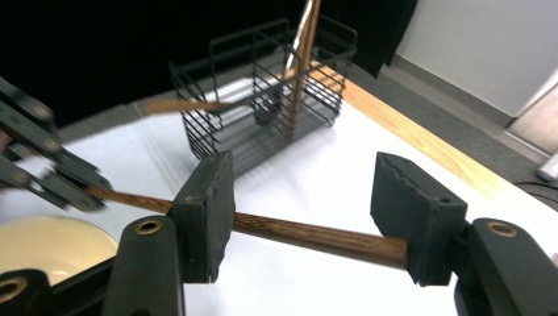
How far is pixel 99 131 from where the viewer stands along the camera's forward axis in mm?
1224

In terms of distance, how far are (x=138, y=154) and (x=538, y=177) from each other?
1.601 metres

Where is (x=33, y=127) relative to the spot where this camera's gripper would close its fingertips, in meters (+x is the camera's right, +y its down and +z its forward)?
(-0.158, -0.025, 0.060)

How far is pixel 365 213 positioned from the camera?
0.337 metres

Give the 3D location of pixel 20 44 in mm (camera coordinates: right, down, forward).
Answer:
(-800, -351, 883)

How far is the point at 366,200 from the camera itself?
349 millimetres

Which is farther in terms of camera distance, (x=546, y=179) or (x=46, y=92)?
(x=546, y=179)

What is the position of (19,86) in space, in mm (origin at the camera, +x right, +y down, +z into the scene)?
(-865, -237, 949)

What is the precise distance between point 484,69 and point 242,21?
122.5cm

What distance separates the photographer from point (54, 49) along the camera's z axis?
945 mm

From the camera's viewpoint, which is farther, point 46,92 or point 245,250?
point 46,92

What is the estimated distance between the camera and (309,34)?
1.176 ft

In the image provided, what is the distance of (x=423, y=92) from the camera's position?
5.473 feet

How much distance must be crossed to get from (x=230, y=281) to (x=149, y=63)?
3.739ft

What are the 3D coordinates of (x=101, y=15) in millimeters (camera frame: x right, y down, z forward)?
(-601, -485, 967)

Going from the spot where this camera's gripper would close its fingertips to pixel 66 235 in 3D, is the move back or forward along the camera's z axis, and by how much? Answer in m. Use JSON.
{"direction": "forward", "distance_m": 0.097}

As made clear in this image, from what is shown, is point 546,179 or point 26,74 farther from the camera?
point 546,179

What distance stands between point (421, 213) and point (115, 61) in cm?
127.0

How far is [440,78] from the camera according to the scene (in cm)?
162.5

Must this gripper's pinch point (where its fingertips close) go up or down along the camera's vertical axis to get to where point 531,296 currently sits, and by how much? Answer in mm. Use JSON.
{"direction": "down", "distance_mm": 17}

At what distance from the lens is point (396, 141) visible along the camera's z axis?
1.394ft

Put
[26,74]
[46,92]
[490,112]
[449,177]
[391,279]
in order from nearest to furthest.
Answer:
[391,279] → [449,177] → [26,74] → [46,92] → [490,112]

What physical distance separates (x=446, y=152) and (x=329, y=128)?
0.189 meters

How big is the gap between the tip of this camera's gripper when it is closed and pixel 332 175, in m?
0.268

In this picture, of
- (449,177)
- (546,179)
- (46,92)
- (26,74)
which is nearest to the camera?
(449,177)

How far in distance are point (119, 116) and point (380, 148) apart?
120.6 centimetres

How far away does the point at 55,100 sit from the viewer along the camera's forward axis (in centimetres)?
104.5
